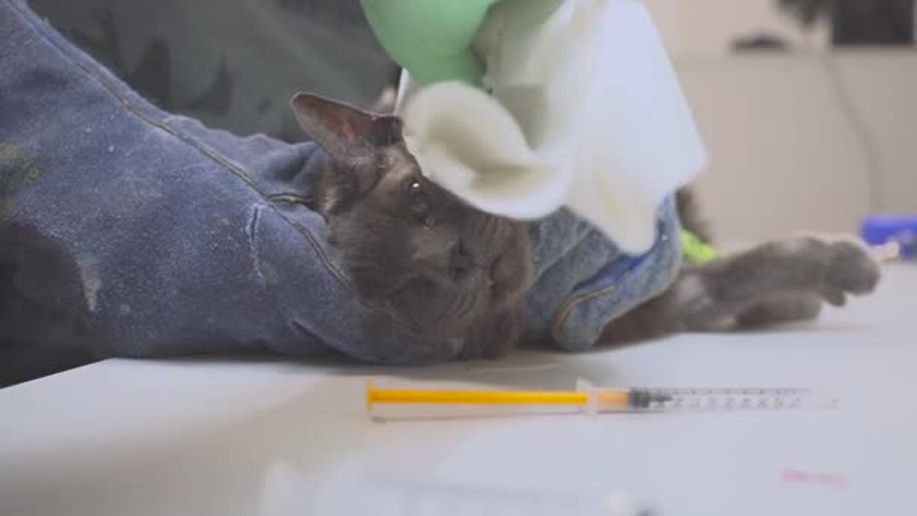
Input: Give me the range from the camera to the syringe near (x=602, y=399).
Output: In camera coordinates, the syringe near (x=602, y=399) has a depth of 0.431 m.
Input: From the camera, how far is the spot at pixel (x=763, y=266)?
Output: The distance between the lens and the spot at pixel (x=763, y=266) is 0.581 m.
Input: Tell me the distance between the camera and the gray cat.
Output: The distance between the lens and the gray cat is 0.456 m.
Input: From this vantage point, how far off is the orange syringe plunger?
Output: Judging by eye, the orange syringe plunger is 0.433 m from the camera.
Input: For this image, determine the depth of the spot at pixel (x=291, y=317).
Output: Seen from the camera, the spot at pixel (x=291, y=317) lies at a depth of 0.484 m.
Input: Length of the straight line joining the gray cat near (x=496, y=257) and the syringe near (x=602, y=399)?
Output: The 3D distance between the gray cat near (x=496, y=257) and the syringe near (x=602, y=399) comes to 0.063 m.
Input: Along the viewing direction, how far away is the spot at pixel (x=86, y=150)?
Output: From the viewpoint of this photo, the spot at pixel (x=86, y=150) is 0.480 m away.
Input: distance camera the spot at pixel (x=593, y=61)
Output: Along the camera's viewing axis, the spot at pixel (x=593, y=61) is 0.391 m out.
